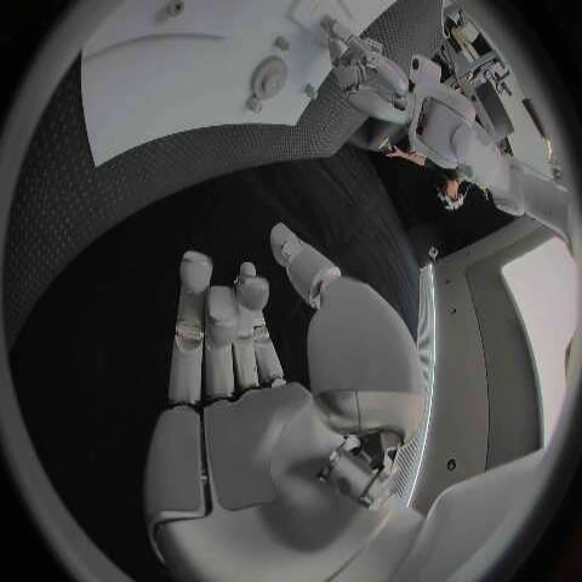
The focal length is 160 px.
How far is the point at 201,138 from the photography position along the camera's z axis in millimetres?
204

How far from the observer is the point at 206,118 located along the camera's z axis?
0.173 metres

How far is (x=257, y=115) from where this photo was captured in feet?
0.768

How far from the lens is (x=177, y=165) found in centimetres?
20.9

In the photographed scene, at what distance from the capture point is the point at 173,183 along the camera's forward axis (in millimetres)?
233

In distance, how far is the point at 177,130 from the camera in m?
0.155

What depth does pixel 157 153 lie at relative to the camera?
0.160m

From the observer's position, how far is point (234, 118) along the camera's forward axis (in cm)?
20.8
